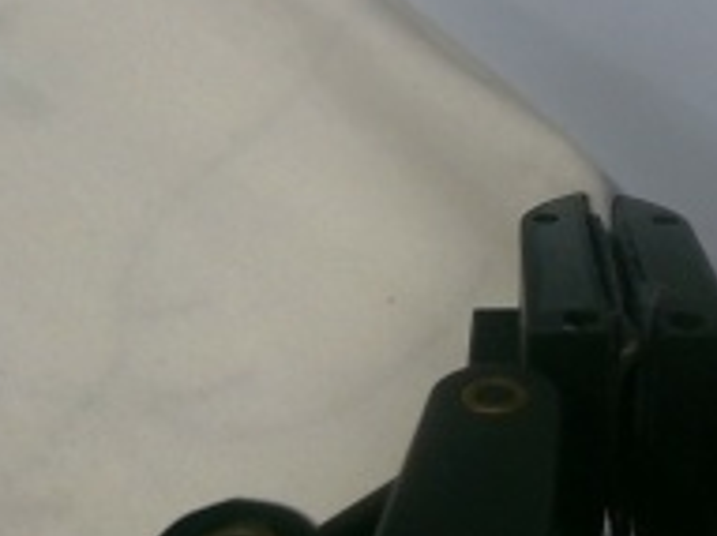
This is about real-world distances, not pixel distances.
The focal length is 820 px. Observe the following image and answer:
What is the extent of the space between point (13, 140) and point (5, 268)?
26 mm

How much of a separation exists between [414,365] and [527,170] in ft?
0.103

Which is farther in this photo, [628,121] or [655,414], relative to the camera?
[628,121]

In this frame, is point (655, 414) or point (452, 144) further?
point (452, 144)

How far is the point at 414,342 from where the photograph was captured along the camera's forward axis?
11.1cm

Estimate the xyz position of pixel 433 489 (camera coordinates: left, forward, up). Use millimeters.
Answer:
(-6, 61, -16)

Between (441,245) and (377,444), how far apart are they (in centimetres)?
2.8

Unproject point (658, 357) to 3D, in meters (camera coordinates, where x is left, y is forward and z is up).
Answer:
(-0.027, 0.071, -0.008)

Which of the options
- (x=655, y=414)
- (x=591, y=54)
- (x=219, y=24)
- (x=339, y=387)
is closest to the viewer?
(x=655, y=414)

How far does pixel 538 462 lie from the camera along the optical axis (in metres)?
0.063

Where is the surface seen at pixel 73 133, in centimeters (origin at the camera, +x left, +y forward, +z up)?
(4.6, 14.6, 2.3)

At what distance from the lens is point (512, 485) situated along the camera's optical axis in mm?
61

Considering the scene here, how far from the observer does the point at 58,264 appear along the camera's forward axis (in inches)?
5.22

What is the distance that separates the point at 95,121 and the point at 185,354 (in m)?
0.050

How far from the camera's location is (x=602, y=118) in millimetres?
128

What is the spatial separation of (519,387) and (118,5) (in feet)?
0.436

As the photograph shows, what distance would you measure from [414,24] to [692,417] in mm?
95

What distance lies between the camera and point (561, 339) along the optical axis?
0.242 ft

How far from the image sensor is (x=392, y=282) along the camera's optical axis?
4.55 inches

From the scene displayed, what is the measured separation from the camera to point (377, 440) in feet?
0.351

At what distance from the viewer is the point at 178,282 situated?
0.125 metres

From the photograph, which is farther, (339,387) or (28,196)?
(28,196)

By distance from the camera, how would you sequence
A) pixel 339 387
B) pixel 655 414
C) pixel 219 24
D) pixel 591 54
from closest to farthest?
pixel 655 414, pixel 339 387, pixel 591 54, pixel 219 24
